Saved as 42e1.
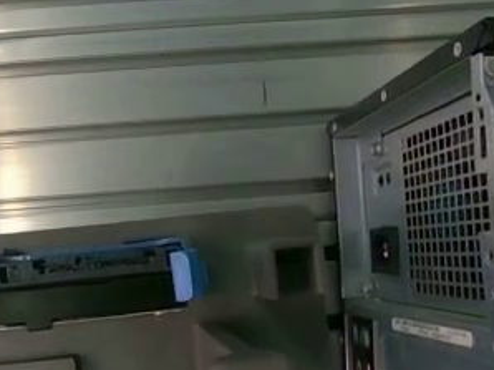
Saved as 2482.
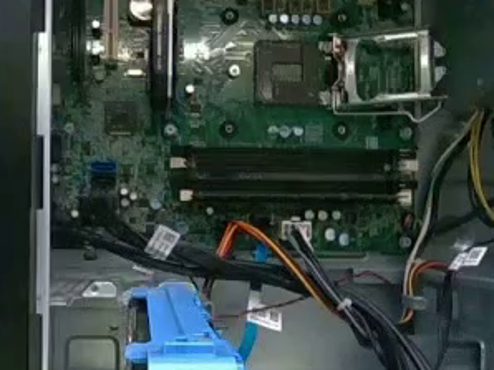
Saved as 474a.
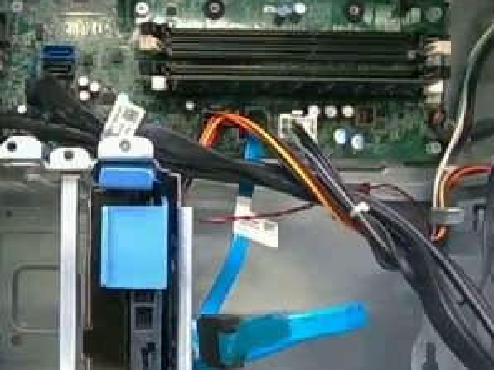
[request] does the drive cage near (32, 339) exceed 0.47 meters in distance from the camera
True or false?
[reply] False.
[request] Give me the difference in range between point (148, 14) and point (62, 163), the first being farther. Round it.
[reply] 0.15 meters.
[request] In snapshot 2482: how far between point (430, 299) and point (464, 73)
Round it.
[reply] 0.14 meters.
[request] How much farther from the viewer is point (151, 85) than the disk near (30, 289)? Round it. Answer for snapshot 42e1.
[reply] 0.17 meters.
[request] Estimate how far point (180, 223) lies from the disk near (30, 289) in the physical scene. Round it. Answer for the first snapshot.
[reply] 0.17 meters.
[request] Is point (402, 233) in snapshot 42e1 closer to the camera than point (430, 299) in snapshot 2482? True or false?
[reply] True.
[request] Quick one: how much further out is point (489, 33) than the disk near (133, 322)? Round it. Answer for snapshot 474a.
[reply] 0.17 meters.
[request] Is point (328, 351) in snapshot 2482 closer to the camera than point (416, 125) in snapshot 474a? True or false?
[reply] False.
